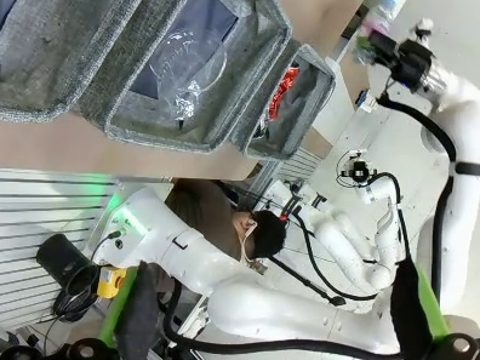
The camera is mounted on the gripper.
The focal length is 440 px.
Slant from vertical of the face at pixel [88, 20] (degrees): 3 deg
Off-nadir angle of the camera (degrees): 74 deg
